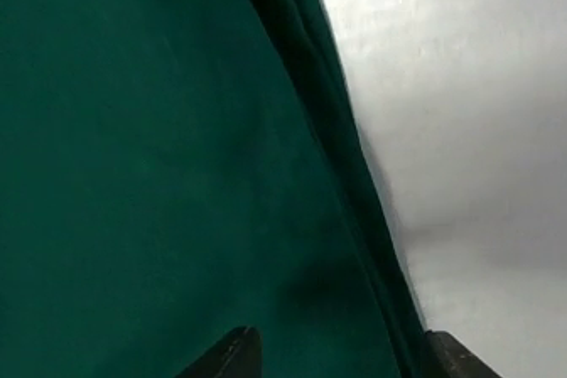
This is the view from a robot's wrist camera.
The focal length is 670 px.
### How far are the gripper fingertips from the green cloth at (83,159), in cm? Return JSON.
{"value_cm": 8.5}

